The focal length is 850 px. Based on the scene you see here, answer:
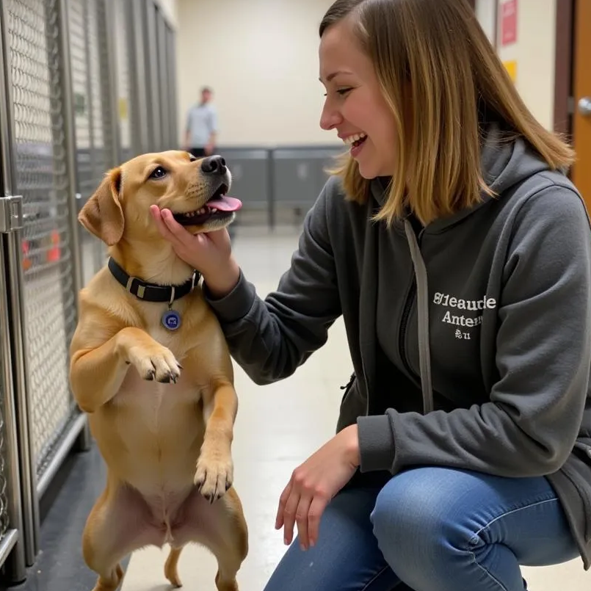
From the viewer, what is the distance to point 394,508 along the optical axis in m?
1.25

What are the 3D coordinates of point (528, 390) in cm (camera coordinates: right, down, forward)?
(34, 14, 123)

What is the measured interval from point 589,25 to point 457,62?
14.3ft

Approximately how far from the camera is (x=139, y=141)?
5.60 metres

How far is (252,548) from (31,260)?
6.00ft

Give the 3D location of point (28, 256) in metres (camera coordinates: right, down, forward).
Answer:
(-1.01, -0.15, 3.20)

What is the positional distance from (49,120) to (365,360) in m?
1.71

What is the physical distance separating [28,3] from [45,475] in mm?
1371

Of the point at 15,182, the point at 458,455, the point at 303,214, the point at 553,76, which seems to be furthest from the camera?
the point at 303,214

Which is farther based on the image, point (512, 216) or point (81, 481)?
point (81, 481)

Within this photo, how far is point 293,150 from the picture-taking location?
10.7 meters

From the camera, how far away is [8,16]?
2.07 m

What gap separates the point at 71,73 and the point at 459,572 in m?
2.06

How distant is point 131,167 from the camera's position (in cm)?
165

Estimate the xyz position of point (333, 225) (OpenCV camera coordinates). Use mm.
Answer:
(73, -134, 1614)

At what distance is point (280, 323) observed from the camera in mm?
1663

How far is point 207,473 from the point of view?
1357 mm

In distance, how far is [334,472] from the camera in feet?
4.18

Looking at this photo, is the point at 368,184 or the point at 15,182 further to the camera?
the point at 15,182

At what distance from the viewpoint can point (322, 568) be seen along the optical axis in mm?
1366

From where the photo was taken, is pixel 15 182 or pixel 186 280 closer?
pixel 186 280

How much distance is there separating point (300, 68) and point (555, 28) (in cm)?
798

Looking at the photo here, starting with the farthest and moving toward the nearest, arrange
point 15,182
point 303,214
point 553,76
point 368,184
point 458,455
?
point 303,214 → point 553,76 → point 15,182 → point 368,184 → point 458,455
